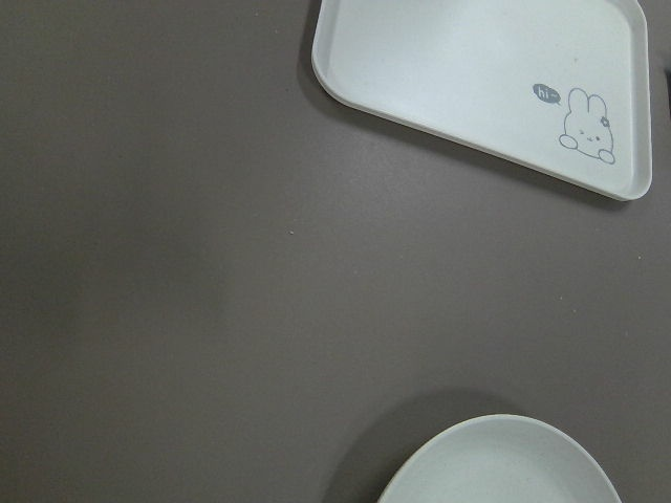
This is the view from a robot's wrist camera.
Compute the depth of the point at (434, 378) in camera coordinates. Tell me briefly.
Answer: Roughly 318 millimeters from the viewpoint.
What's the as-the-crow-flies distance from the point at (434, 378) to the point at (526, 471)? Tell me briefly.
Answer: Roughly 86 millimeters.
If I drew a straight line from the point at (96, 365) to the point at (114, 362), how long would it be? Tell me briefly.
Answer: Roughly 9 millimeters in a straight line.
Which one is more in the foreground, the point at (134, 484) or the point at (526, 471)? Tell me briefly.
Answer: That's the point at (134, 484).
